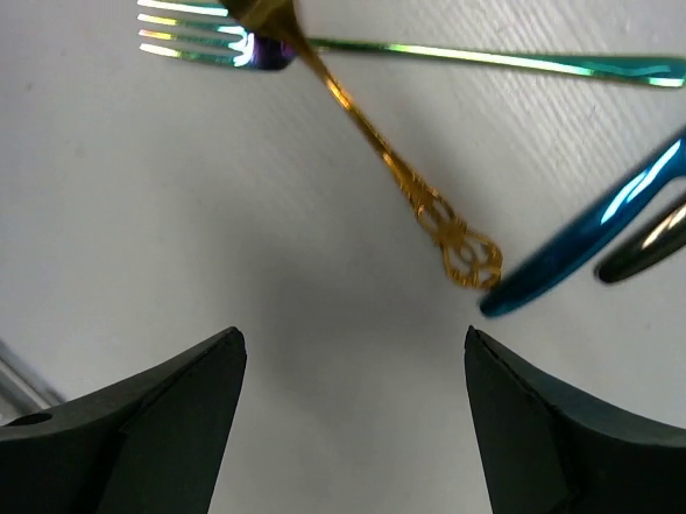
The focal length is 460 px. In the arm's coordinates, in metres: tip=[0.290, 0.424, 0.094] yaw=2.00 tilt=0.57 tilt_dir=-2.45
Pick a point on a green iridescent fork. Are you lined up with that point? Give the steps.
Green iridescent fork: at (489, 57)
Spot straight below the gripper: (385, 270)
Gap right in the image ≈ 0.040 m
Gap up in the image ≈ 0.092 m
Image right, in the arm's axes = (cos(yaw), sin(yaw)) = (cos(2.00), sin(2.00)) = (-0.416, 0.909)
Image up, in the arm's axes = (-sin(yaw), cos(yaw)) = (-0.909, -0.416)
Move = gap right * image right + gap up * image up = 0.040 * (-0.416, 0.909) + 0.092 * (-0.909, -0.416) = (-0.100, -0.002) m
Goal = tip + move = (0.290, 0.424) + (-0.100, -0.002) = (0.190, 0.422) m
Distance to move = sqrt((-0.100)^2 + (-0.002)^2) = 0.100 m
Lined up (within 0.02 m)? 0.100 >= 0.02, so no
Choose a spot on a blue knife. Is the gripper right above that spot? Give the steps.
Blue knife: at (616, 210)
Spot straight below the gripper: (385, 270)
Gap right in the image ≈ 0.097 m
Gap up in the image ≈ 0.034 m
Image right, in the arm's axes = (cos(yaw), sin(yaw)) = (cos(2.00), sin(2.00)) = (-0.416, 0.909)
Image up, in the arm's axes = (-sin(yaw), cos(yaw)) = (-0.909, -0.416)
Move = gap right * image right + gap up * image up = 0.097 * (-0.416, 0.909) + 0.034 * (-0.909, -0.416) = (-0.071, 0.074) m
Goal = tip + move = (0.290, 0.424) + (-0.071, 0.074) = (0.219, 0.498) m
Distance to move = sqrt((-0.071)^2 + 0.074^2) = 0.103 m
Lined up (within 0.02 m)? 0.103 >= 0.02, so no
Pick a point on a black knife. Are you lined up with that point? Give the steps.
Black knife: at (676, 227)
Spot straight below the gripper: (385, 270)
Gap right in the image ≈ 0.121 m
Gap up in the image ≈ 0.027 m
Image right, in the arm's axes = (cos(yaw), sin(yaw)) = (cos(2.00), sin(2.00)) = (-0.416, 0.909)
Image up, in the arm's axes = (-sin(yaw), cos(yaw)) = (-0.909, -0.416)
Move = gap right * image right + gap up * image up = 0.121 * (-0.416, 0.909) + 0.027 * (-0.909, -0.416) = (-0.075, 0.099) m
Goal = tip + move = (0.290, 0.424) + (-0.075, 0.099) = (0.215, 0.523) m
Distance to move = sqrt((-0.075)^2 + 0.099^2) = 0.124 m
Lined up (within 0.02 m)? 0.124 >= 0.02, so no
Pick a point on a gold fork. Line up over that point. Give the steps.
Gold fork: at (373, 140)
Spot straight below the gripper: (385, 270)
Gap right in the image ≈ -0.007 m
Gap up in the image ≈ 0.059 m
Image right, in the arm's axes = (cos(yaw), sin(yaw)) = (cos(2.00), sin(2.00)) = (-0.416, 0.909)
Image up, in the arm's axes = (-sin(yaw), cos(yaw)) = (-0.909, -0.416)
Move = gap right * image right + gap up * image up = -0.007 * (-0.416, 0.909) + 0.059 * (-0.909, -0.416) = (-0.051, -0.031) m
Goal = tip + move = (0.290, 0.424) + (-0.051, -0.031) = (0.239, 0.393) m
Distance to move = sqrt((-0.051)^2 + (-0.031)^2) = 0.060 m
Lined up before the move (within 0.02 m)? 0.060 >= 0.02, so no
